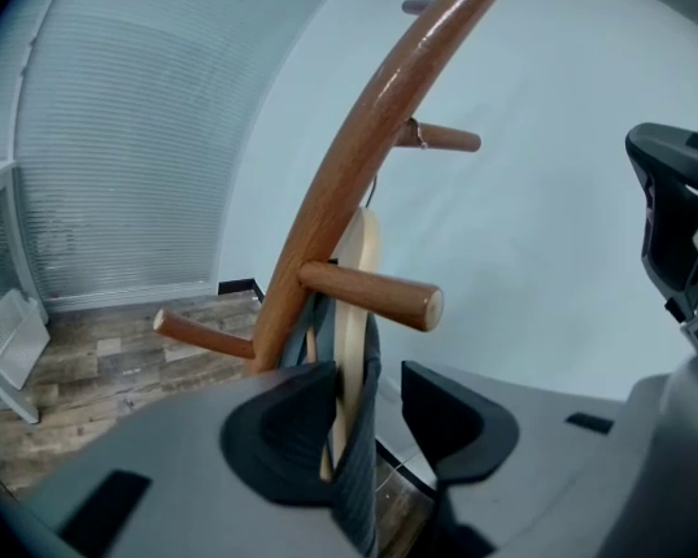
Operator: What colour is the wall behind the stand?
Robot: Pale bluish white
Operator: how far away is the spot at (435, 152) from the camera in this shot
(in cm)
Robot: Approximately 45.2 cm.
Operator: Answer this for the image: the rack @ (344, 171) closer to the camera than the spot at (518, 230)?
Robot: Yes.
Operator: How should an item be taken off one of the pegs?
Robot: Lift it gently up and off the peg's end.
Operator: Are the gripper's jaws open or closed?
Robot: The gripper's jaws are open.
